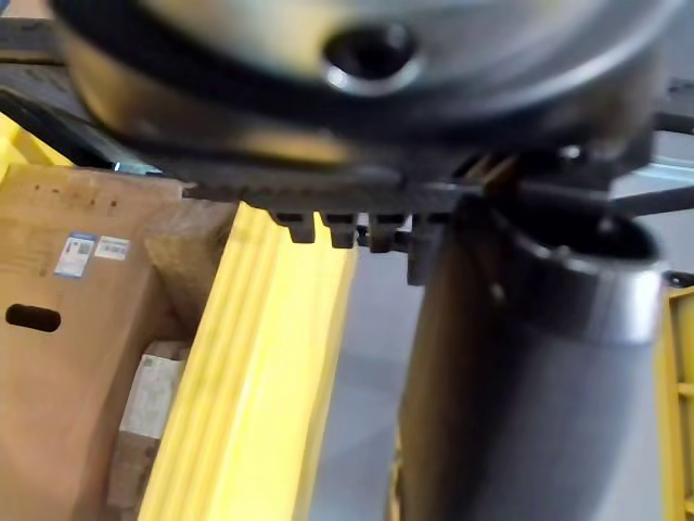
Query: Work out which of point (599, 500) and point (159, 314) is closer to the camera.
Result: Point (599, 500) is closer to the camera.
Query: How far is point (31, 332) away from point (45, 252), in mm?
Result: About 118 millimeters, straight-line.
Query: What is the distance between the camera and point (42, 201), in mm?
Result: 498 millimeters from the camera.
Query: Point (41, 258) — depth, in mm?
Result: Somewhere near 473 millimeters.
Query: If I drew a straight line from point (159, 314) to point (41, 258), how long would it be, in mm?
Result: I get 217 millimeters.
